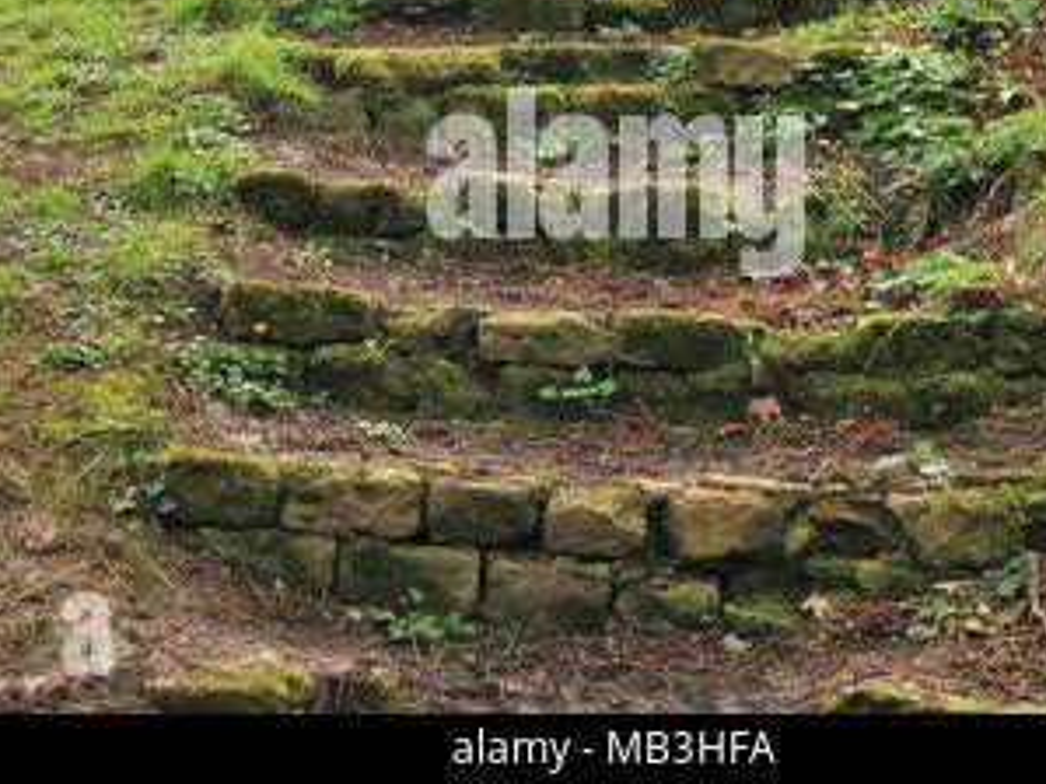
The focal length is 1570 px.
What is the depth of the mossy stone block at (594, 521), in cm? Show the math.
Edges: (542, 522), (648, 522)
Physical size ≈ 28.1 cm
Size in the image = 648 - 542 = 106 px
Distance from the camera = focal length * physical size / size in the image = 1570 * 28.1 / 106 = 416.2 cm
